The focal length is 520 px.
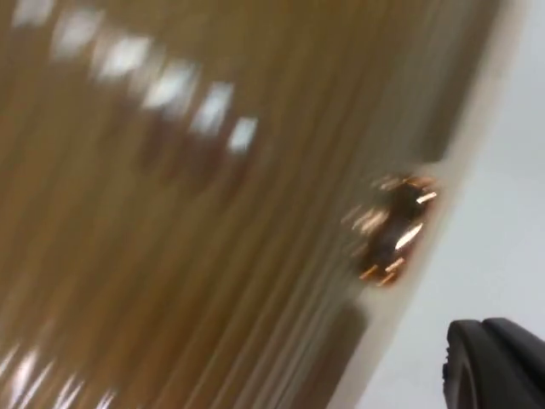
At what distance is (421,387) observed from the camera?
0.292m

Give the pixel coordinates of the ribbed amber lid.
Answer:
(186, 213)

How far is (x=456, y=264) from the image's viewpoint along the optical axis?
1.004ft

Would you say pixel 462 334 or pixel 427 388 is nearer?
pixel 462 334

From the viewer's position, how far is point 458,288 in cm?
30.3

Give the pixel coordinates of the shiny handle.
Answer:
(392,230)

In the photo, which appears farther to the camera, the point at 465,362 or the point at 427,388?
the point at 427,388

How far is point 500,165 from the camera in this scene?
0.311 meters

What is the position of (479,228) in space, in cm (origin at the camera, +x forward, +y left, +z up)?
(30.7, -11.9, -0.9)

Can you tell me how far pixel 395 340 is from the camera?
0.304 metres

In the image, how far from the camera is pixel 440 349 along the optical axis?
0.298m

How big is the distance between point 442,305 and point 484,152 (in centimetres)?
9.5

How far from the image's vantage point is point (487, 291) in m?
0.299

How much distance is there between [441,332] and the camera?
11.79 inches

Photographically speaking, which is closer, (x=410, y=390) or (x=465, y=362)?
(x=465, y=362)

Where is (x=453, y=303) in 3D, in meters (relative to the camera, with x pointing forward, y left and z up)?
(0.302, -0.102, -0.052)

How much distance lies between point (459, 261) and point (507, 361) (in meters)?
0.220

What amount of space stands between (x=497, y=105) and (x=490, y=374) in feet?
0.866

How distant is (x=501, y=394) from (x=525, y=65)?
0.940 ft
